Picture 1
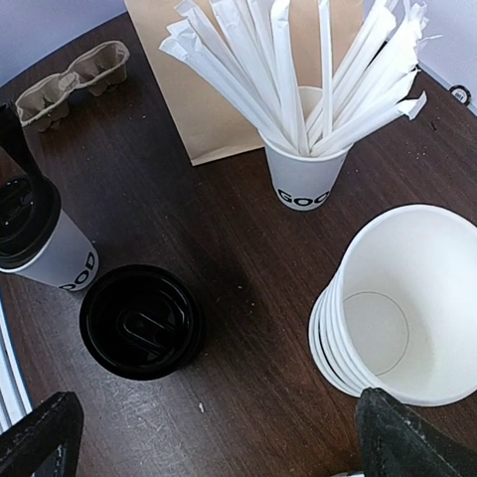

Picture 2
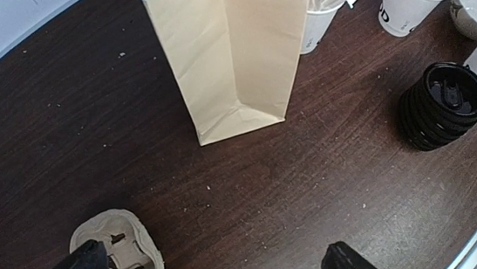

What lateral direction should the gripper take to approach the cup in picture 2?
right

